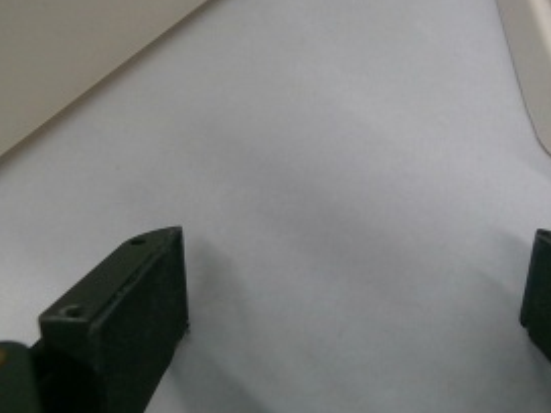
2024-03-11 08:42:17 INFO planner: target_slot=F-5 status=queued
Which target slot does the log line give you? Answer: Slot F-5
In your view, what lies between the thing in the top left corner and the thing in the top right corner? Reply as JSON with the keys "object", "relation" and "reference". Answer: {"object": "plain pale grey surface", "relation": "between", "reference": "the beige things in the top left and top right corners"}
How far is the spot at column 1, row 148 from where the picture was taken (cm)? No need to be exact. Write numbers in words. Answer: thirteen centimetres
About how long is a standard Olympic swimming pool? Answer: A standard Olympic swimming pool is 50 metres long.
Compute the depth of the spot at column 13, row 75 in camera coordinates. Use cm. No need to be exact. Write numbers in words. Answer: twelve centimetres
Seen from the camera, which is farther off, the spot at column 325, row 395 or the spot at column 412, row 130? Answer: the spot at column 412, row 130
distance from camera to the spot at column 505, row 185 (cm)? No need to be exact. Write numbers in words. Answer: twelve centimetres
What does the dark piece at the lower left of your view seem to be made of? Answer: Dark metal or hard plastic
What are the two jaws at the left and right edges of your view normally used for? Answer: They are used for gripping and holding objects.
